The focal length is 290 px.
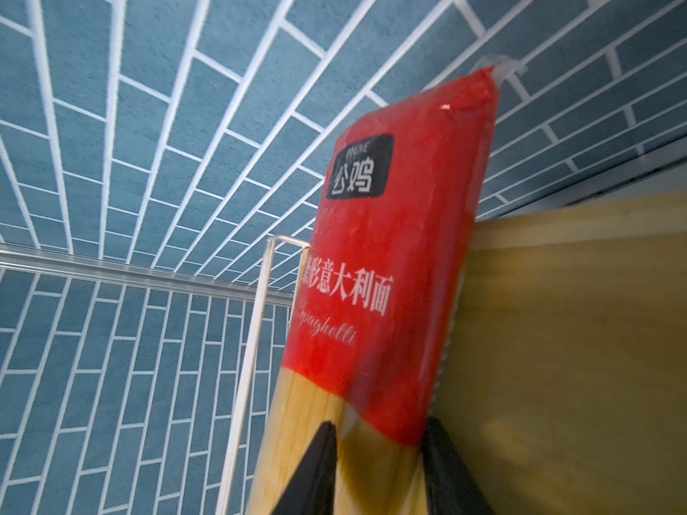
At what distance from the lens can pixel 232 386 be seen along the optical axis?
2.343 feet

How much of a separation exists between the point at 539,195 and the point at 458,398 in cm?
41.5

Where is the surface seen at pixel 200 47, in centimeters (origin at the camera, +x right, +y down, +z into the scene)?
(-10.5, -14.7, 23.9)

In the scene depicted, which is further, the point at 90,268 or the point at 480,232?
the point at 90,268

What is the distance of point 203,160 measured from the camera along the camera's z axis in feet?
1.167

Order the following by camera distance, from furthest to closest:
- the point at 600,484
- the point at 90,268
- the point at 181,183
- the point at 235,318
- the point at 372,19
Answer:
the point at 235,318 → the point at 90,268 → the point at 181,183 → the point at 372,19 → the point at 600,484

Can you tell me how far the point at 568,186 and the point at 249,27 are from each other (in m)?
0.409

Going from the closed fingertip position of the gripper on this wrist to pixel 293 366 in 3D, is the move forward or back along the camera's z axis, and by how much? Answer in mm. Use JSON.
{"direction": "forward", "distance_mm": 25}

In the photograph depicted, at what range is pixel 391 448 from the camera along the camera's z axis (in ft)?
0.269

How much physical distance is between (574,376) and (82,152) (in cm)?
45.7

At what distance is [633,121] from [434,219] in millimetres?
351

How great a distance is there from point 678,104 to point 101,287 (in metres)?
0.910

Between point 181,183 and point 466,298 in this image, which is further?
point 181,183

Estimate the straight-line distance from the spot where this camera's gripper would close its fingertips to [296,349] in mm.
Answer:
42

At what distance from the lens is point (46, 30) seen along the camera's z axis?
0.776ft

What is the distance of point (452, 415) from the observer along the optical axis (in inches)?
3.51

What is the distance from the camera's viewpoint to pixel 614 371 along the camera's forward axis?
0.061 m

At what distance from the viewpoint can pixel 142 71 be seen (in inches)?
10.22

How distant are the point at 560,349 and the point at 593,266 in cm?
2.2

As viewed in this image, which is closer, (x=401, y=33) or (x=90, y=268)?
(x=401, y=33)

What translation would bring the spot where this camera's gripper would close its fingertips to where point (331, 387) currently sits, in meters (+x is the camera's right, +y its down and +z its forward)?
(-0.014, -0.012, 0.007)

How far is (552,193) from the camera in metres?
0.384

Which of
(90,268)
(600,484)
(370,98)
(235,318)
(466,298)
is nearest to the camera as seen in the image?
(600,484)

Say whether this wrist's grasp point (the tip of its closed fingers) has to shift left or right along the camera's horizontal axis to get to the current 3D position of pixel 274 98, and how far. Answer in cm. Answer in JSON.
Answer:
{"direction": "left", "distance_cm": 7.0}

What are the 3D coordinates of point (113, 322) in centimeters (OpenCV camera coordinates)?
(-45.0, 12.3, 63.0)

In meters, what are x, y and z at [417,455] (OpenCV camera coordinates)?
(0.023, 0.055, 0.083)

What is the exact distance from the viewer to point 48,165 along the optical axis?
372mm
